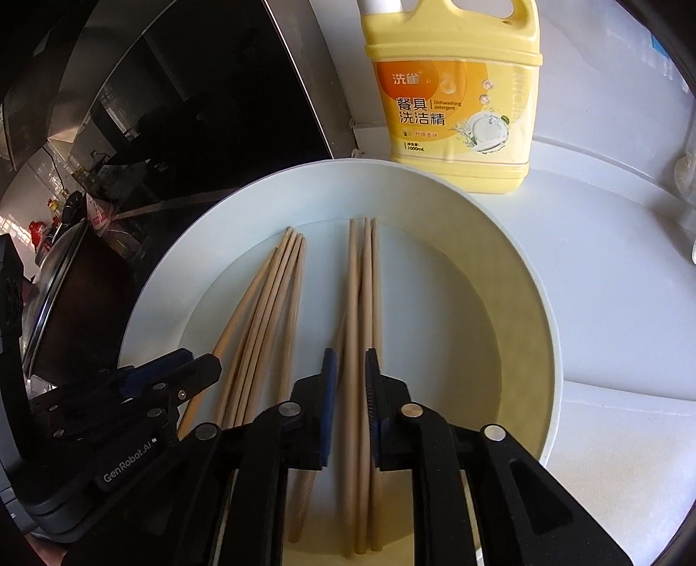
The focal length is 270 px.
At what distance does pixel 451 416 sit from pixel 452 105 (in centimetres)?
21.9

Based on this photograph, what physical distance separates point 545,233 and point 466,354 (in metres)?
0.151

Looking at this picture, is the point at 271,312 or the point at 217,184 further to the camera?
the point at 217,184

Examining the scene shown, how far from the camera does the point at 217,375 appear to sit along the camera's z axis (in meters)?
0.139

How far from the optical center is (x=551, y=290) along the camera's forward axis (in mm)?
170

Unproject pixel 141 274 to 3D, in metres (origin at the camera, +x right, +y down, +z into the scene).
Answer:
(-0.251, -0.028, 0.250)

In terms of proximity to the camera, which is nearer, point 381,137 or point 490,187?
point 490,187

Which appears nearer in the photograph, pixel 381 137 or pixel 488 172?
pixel 488 172

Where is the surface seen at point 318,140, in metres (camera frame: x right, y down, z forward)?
(-0.032, -0.162, 0.242)

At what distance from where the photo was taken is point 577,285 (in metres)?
0.164

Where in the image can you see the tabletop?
(609, 305)

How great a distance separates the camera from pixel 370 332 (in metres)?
0.169

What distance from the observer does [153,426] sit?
0.069 meters

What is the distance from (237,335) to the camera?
0.652 ft

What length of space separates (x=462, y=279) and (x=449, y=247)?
0.024 meters

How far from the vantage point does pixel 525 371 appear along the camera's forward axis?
0.108m

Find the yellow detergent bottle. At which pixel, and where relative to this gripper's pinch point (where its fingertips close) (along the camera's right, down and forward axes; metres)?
(457, 100), offset (0.081, -0.186, 0.022)

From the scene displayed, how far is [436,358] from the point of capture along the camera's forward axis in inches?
6.10

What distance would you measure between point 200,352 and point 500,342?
0.229 metres
